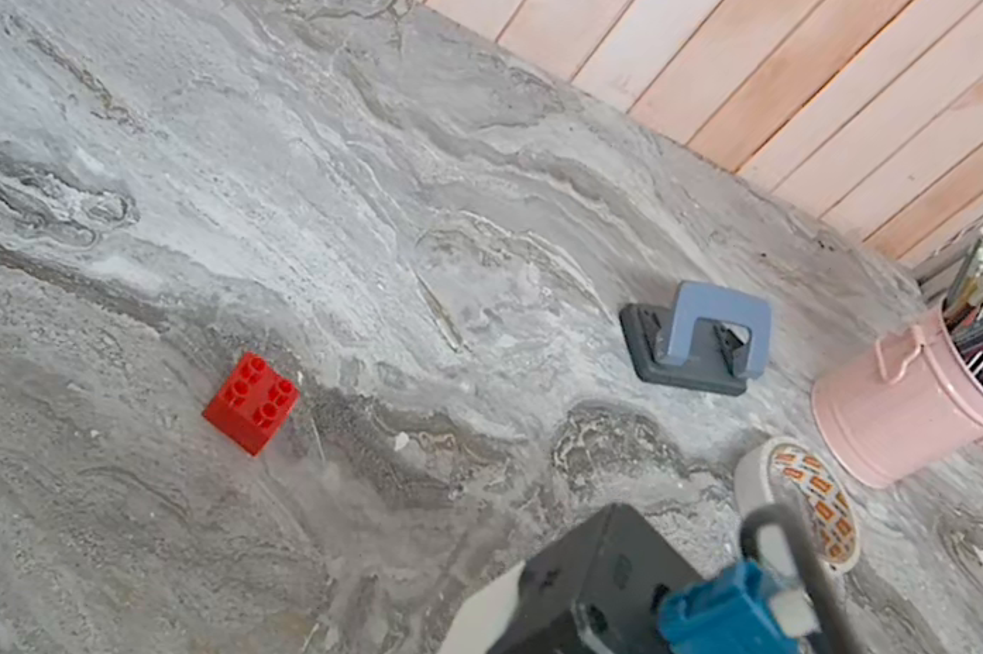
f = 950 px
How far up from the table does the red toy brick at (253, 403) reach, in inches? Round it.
1
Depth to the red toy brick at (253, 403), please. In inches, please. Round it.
17
